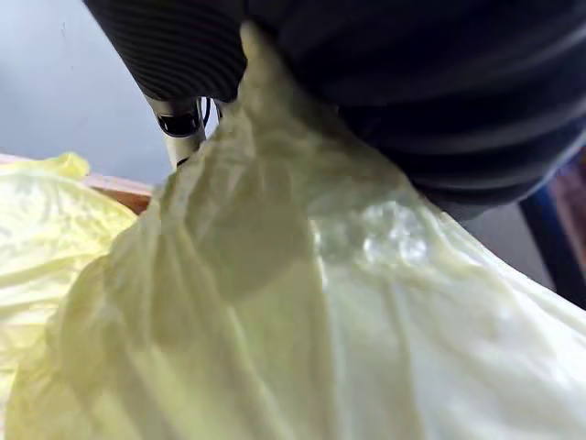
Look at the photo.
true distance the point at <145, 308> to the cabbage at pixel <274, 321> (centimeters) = 3.5
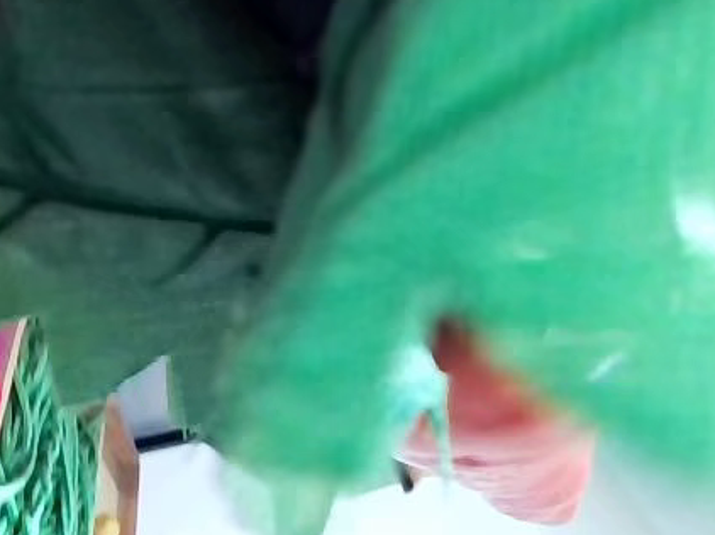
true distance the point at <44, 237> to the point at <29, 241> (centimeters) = 0.3
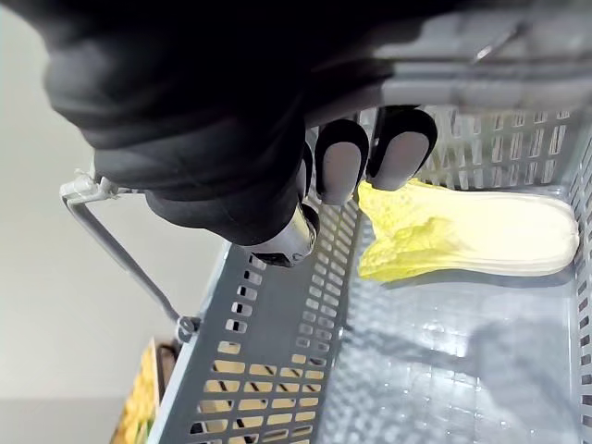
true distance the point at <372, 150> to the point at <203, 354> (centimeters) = 17.1
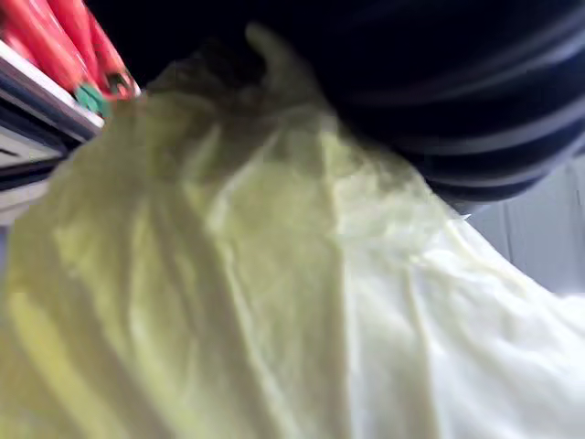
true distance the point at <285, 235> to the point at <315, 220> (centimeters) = 0.8
